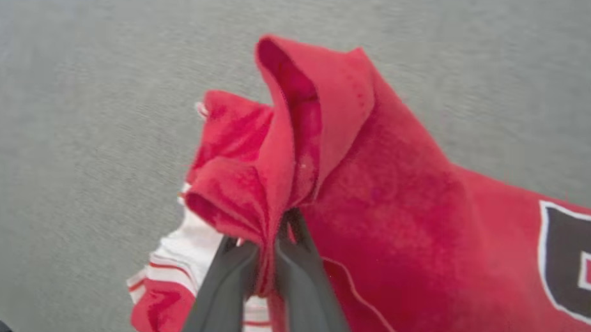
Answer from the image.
Looking at this photo, what's the depth of the spot at (84, 59)? -> About 0.25 m from the camera.
Tell me the distance between the spot at (84, 59) and the spot at (520, 173). -> Approximately 0.32 m.
Say the depth of the spot at (418, 22). -> 0.22 m or so.
depth check: the spot at (411, 11) vs the spot at (520, 173), which is farther -> The spot at (411, 11) is the more distant one.
Kindly provide the distance between the spot at (418, 22) and the spot at (156, 219). -> I'd say 0.22 m.
What's the distance from my viewpoint to the spot at (408, 4)? -> 0.23 m from the camera.
Let me know the depth of the spot at (584, 76). -> 0.20 m, roughly.
